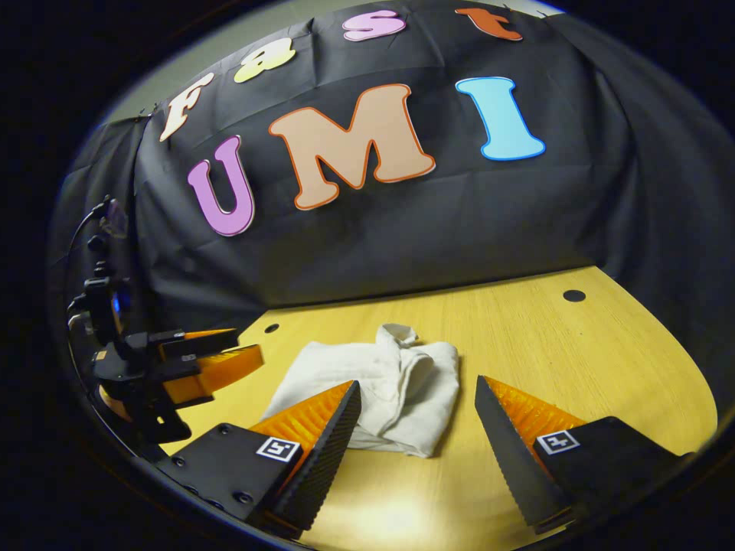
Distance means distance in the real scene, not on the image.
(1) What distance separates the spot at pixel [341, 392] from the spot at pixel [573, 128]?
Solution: Around 51 cm.
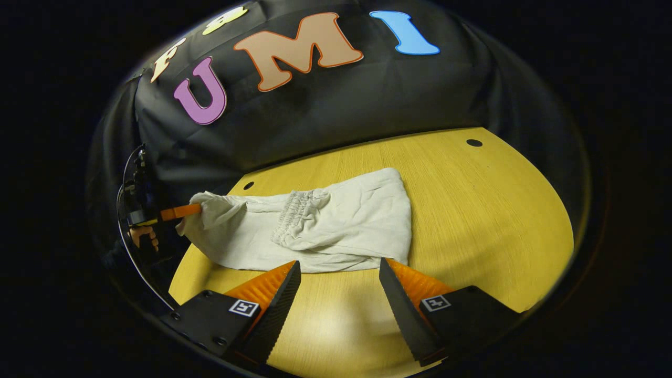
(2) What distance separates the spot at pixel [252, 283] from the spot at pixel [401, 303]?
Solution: Around 10 cm.
